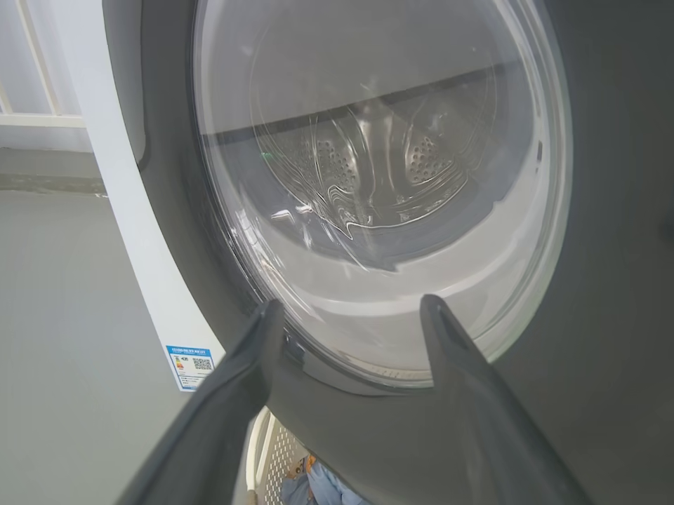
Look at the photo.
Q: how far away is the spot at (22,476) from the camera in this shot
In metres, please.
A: 0.474m.
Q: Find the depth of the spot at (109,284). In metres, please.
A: 0.812m.
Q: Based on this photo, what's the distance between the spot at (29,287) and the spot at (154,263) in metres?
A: 0.582m.
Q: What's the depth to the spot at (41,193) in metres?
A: 1.096m.
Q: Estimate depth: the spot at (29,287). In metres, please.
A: 0.796m.
